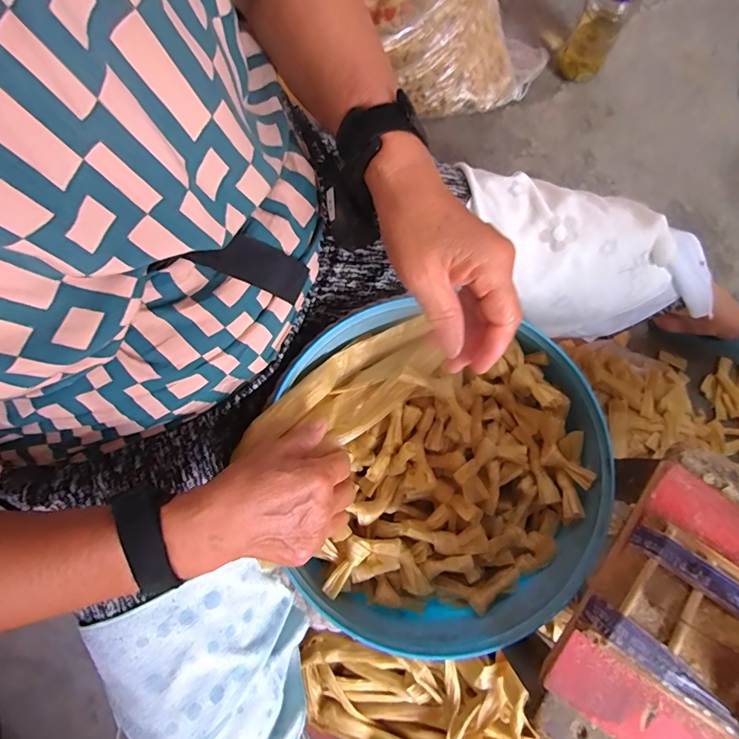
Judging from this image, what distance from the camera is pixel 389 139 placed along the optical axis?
0.892 ft

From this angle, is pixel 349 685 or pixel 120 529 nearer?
pixel 120 529

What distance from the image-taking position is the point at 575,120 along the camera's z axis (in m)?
0.847

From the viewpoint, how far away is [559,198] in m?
0.427

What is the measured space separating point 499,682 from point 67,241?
668mm

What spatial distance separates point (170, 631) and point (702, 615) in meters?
0.389

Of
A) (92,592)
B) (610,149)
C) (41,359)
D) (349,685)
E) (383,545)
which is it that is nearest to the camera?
(41,359)

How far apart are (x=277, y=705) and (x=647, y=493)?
1.335 ft

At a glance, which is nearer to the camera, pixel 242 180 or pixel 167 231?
pixel 167 231

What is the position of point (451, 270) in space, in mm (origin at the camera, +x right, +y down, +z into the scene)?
(49, -59, 266)

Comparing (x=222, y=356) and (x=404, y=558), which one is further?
(x=404, y=558)

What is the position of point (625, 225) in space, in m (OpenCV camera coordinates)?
(0.248, -0.140, 0.428)

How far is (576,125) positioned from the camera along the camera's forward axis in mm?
847

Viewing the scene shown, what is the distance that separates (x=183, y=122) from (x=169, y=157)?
22 millimetres

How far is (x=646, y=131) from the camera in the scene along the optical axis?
32.55 inches

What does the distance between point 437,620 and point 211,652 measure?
0.203 metres

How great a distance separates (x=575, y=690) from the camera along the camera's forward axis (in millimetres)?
274

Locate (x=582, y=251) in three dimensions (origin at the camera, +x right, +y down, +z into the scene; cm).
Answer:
(20.7, -11.4, 43.0)

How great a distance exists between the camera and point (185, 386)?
31.5cm

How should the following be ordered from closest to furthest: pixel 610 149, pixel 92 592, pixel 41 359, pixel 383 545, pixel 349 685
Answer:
1. pixel 41 359
2. pixel 92 592
3. pixel 383 545
4. pixel 349 685
5. pixel 610 149

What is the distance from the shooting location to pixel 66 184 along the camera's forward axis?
204 millimetres

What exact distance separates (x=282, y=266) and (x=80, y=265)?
129 mm

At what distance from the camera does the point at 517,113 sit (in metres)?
0.840
